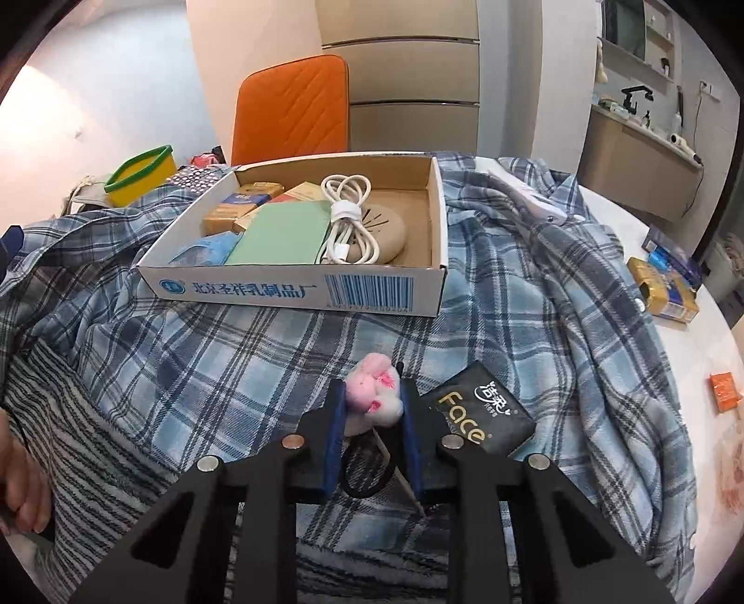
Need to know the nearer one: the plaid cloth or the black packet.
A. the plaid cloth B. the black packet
B. the black packet
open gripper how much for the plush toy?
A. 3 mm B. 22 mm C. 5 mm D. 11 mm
B. 22 mm
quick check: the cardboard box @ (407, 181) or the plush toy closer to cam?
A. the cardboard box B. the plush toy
B. the plush toy
